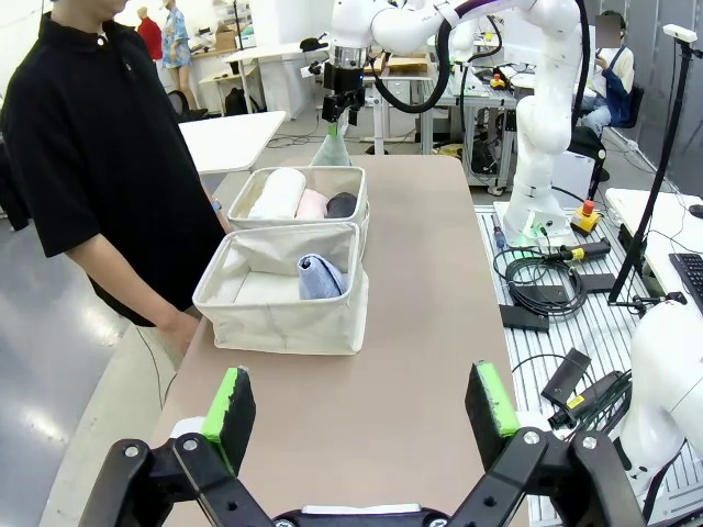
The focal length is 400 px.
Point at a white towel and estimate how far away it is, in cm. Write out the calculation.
Location: (277, 203)
Opposite edges: (262, 190), (298, 203)
Size in the image = sqrt((298 - 262)^2 + (203 - 190)^2) = 38 px
True size: about 8.7 cm
Depth = focal length * true size / size in the image = 400 * 8.7 / 38 = 91.6 cm
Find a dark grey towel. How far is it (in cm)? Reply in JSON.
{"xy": [335, 205], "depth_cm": 91.0}
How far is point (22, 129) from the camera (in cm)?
44.6
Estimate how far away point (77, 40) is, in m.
0.488
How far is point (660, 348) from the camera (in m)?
0.369
